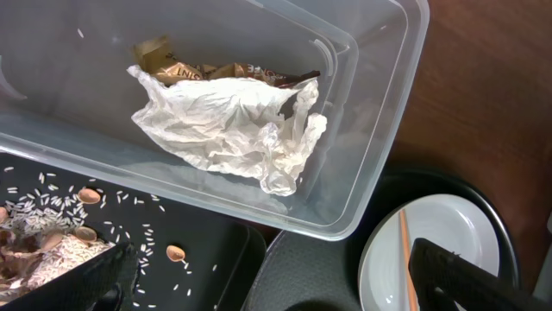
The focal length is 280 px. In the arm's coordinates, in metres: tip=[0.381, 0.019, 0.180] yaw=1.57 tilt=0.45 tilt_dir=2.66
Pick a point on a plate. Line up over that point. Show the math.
Plate: at (447, 220)
Where the gripper would land: (235, 180)
Gap right in the picture ≈ 0.255 m
Gap up in the picture ≈ -0.056 m
Picture right, in the arm's axes = (cos(yaw), sin(yaw)) = (cos(1.57), sin(1.57)) = (0.001, 1.000)
Picture up, in the arm's axes = (-sin(yaw), cos(yaw)) = (-1.000, 0.001)
Move = gap right × picture right + gap up × picture up = 0.255 × (0.001, 1.000) + (-0.056) × (-1.000, 0.001) = (0.056, 0.255) m
Goal = tip + move = (0.381, 0.019) + (0.056, 0.255) = (0.437, 0.274) m
Length of the move = √(0.056² + 0.255²) = 0.261 m
Already lined up (within 0.02 m)? 0.261 ≥ 0.02, so no
